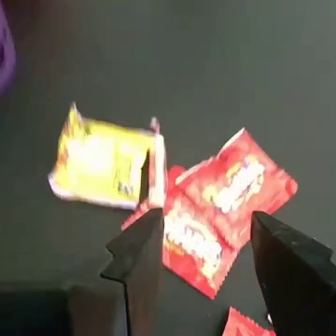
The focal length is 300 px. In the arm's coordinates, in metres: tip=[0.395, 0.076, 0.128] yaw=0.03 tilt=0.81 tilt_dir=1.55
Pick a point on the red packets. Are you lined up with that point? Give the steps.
Red packets: pixel (202, 219)
Going straight down, the gripper lands at: (188, 269)
Gap right in the picture ~ 0.011 m
Gap up in the picture ~ 0.037 m
Picture right, in the arm's axes = (cos(yaw), sin(yaw)) = (cos(0.03), sin(0.03)) = (1.000, 0.030)
Picture up, in the arm's axes = (-sin(yaw), cos(yaw)) = (-0.030, 1.000)
Move = gap right * picture right + gap up * picture up = 0.011 * (1.000, 0.030) + 0.037 * (-0.030, 1.000) = (0.010, 0.037) m
Goal = tip + move = (0.395, 0.076) + (0.010, 0.037) = (0.405, 0.113) m
Distance to move = sqrt(0.010**2 + 0.037**2) = 0.038 m
Lined up (within 0.02 m)? 0.038 >= 0.02, so no
